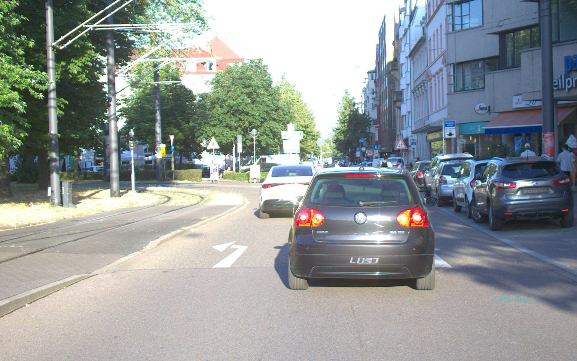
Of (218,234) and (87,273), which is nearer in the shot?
(87,273)

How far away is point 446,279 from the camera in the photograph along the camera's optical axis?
1362 cm

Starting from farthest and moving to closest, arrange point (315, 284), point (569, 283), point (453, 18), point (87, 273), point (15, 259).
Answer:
1. point (453, 18)
2. point (15, 259)
3. point (87, 273)
4. point (569, 283)
5. point (315, 284)

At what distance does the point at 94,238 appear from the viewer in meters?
20.5

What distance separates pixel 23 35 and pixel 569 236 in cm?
1801

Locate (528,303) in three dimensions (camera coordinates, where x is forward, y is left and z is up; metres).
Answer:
(11.22, -2.63, -1.37)

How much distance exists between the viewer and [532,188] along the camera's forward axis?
21.8 m

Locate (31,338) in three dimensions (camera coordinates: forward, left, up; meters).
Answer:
(9.21, 2.29, -1.44)

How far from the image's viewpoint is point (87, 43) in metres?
36.2

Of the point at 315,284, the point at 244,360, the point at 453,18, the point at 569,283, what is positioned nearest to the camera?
the point at 244,360

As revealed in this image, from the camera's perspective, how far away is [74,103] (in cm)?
3803

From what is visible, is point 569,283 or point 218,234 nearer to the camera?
point 569,283

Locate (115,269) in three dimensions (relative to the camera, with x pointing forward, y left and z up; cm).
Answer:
(1538, 255, -138)

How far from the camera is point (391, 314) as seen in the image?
10.5 meters

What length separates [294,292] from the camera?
464 inches

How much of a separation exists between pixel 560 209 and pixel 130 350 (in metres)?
14.9

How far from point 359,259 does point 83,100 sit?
110 feet

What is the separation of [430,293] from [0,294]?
15.9ft

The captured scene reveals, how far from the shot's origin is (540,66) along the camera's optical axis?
40.3 metres

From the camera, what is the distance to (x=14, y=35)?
100 ft

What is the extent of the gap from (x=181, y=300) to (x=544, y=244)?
9819 millimetres

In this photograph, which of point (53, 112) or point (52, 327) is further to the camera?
point (53, 112)

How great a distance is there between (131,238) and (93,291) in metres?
7.89
